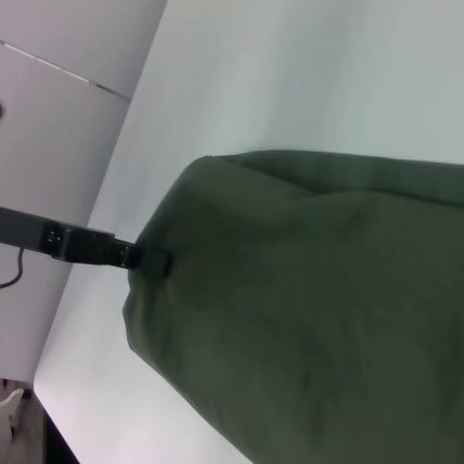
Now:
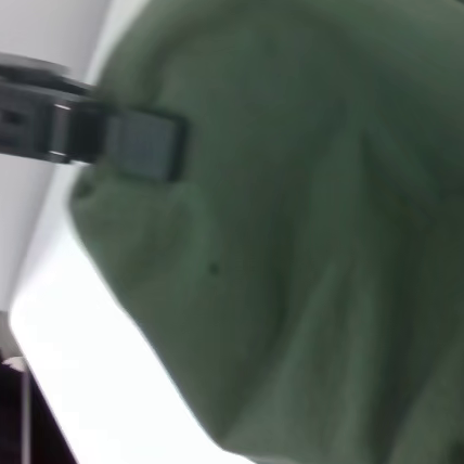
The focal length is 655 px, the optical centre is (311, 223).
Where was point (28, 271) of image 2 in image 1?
[42, 351]
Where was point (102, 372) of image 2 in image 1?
[94, 400]
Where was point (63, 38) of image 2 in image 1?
[67, 182]
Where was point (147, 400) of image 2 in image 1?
[123, 406]
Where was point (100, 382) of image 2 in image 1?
[93, 407]
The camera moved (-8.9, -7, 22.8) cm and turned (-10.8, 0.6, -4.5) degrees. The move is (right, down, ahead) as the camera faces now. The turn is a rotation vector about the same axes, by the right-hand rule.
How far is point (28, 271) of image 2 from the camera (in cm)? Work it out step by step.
In image 1: (42, 351)
Lens distortion: small
Corrected for the turn = (42, 351) rotated by (10.8, -0.6, 4.5) degrees = (34, 205)
Disparity in y = 205 - 271 = -66 px
Pixels from centre = 205 - 223 = -18 px
Depth = (focal length * move down - pixels from centre * move ahead) / disparity = (655 * (-7) - (-18) * 22.8) / (-66) = (-4585 - (-410.4)) / (-66) = -4174.6 / (-66) = 63.3 cm
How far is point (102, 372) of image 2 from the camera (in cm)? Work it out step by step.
In image 1: (94, 400)
Lens distortion: small
Corrected for the turn = (94, 400) rotated by (10.8, -0.6, 4.5) degrees = (85, 256)
Disparity in y = 256 - 372 = -116 px
Pixels from centre = 256 - 223 = 33 px
Depth = (focal length * move down - pixels from centre * move ahead) / disparity = (655 * (-7) - 33 * 22.8) / (-116) = (-4585 - 752.4) / (-116) = -5337.4 / (-116) = 46.0 cm
